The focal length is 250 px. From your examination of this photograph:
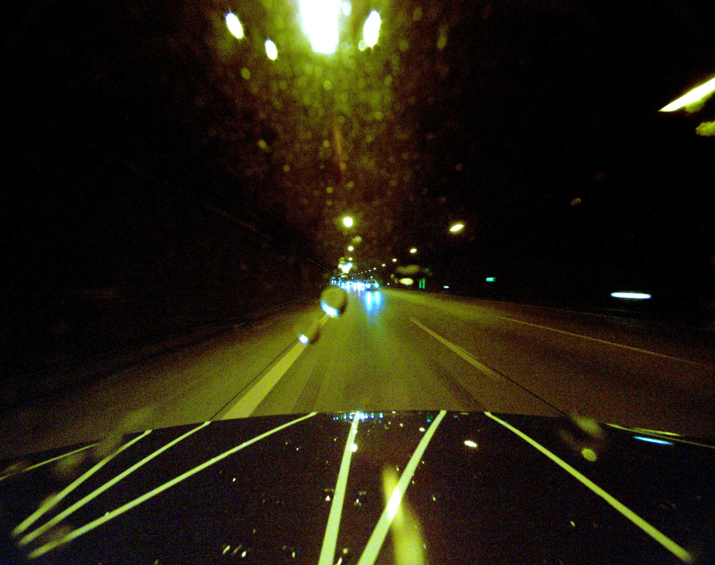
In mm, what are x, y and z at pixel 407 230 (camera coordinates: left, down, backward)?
(-3211, -3600, -16575)

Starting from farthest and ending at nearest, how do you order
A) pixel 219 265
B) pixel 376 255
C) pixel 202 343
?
pixel 376 255
pixel 219 265
pixel 202 343

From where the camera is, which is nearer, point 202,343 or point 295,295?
point 202,343

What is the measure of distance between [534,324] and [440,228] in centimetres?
839

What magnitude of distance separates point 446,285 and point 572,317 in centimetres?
1990

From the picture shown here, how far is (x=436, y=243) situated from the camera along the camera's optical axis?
2207cm

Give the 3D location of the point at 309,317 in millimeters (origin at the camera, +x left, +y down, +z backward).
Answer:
(2498, 1604, -12680)

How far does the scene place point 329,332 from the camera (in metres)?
8.59

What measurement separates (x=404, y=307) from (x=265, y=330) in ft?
29.6

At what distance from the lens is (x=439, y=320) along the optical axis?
34.2ft

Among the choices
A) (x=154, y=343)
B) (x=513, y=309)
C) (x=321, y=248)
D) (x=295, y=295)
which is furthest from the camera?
(x=321, y=248)

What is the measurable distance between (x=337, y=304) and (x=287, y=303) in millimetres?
3721

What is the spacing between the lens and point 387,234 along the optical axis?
59.1 ft

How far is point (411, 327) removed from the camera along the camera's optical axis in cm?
910

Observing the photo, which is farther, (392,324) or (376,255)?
(376,255)

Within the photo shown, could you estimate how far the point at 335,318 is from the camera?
11.8 meters

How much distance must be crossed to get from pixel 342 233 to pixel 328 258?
20.3 metres

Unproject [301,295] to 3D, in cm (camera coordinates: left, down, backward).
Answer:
(543, 96, -2375)

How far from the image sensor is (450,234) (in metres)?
17.5

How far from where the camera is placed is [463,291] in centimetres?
2556

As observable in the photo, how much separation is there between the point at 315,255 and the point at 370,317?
17.5 metres

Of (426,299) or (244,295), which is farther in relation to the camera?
(426,299)

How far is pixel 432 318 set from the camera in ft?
36.5
